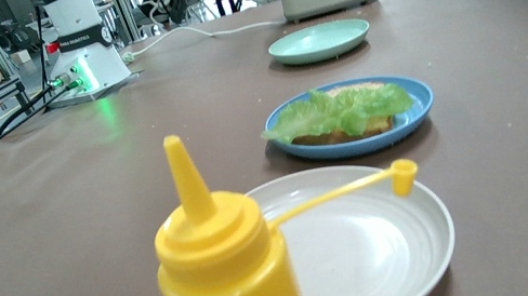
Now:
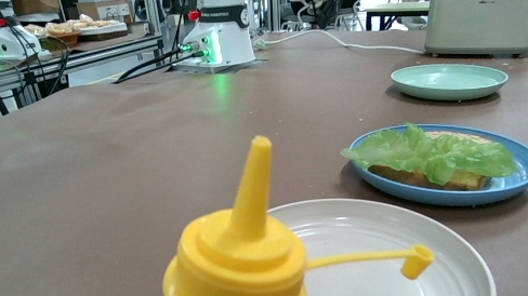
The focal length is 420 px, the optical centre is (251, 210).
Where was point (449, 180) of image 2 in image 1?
[365, 129]
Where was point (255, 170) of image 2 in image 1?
moved
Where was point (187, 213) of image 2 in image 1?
[140, 243]
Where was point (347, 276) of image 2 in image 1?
[317, 243]
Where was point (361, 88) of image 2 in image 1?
[246, 70]
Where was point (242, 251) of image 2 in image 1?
moved
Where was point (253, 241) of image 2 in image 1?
moved
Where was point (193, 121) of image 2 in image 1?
[99, 153]
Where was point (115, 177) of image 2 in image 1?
[46, 236]
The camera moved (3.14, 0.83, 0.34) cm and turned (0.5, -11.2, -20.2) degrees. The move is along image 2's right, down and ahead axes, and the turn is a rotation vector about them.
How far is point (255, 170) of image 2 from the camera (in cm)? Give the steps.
In image 1: it moved, so can't triangulate
Estimated depth ~ 11.0 cm
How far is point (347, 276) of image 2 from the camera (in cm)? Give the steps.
In image 1: (317, 243)
Lens distortion: small
Corrected for the turn = (317, 243) rotated by (-0.5, 11.2, 20.2) degrees = (386, 285)
Shift in x = 386 - 347 = 39 px
Pixels from centre = 386 - 251 = 135 px
Depth = (focal length * move right - pixels from centre * move ahead) / shift = (420 * 3.14 - 135 * 0.34) / 39 = (1318.8 - 45.9) / 39 = 1272.9 / 39 = 32.6 cm
